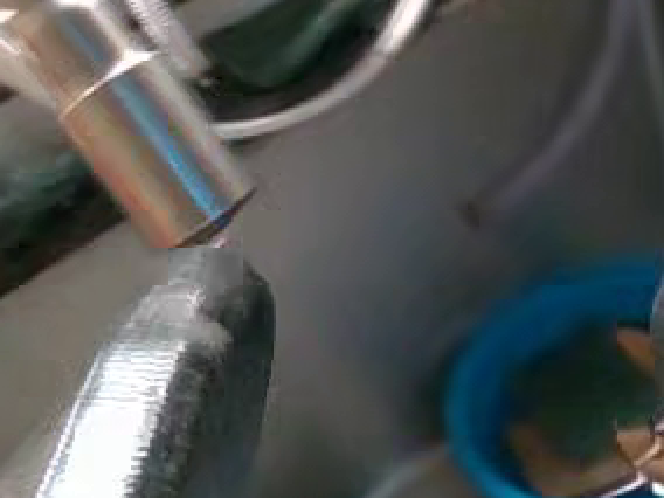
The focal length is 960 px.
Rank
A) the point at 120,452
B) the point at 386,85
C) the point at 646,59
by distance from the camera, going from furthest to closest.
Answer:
the point at 646,59 → the point at 386,85 → the point at 120,452

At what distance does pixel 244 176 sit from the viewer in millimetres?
180

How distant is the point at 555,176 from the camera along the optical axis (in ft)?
1.538

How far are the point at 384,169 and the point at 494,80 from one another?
69 mm

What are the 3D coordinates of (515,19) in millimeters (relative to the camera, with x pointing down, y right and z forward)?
(-107, 86, 429)

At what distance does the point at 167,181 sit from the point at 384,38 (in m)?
0.240

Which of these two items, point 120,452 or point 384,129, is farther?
point 384,129

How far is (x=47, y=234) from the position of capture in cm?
36.5

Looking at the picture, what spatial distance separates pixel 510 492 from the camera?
0.408m

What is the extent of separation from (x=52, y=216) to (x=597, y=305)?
0.879 ft

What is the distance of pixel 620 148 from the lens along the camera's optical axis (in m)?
0.482

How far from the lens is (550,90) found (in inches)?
17.75

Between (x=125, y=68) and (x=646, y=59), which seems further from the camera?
(x=646, y=59)

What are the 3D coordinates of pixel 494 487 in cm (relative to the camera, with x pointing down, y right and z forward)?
(10.6, 7.3, 41.2)

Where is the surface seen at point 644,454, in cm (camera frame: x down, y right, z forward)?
(9.3, 14.1, 41.1)

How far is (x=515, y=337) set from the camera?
0.469m

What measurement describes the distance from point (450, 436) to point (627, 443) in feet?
0.270

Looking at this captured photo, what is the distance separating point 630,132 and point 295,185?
0.191 meters

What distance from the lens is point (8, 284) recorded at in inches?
14.13

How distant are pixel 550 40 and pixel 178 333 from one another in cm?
39.8

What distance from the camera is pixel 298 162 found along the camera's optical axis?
1.315 ft

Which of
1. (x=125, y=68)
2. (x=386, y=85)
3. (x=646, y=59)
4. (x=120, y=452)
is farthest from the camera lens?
(x=646, y=59)
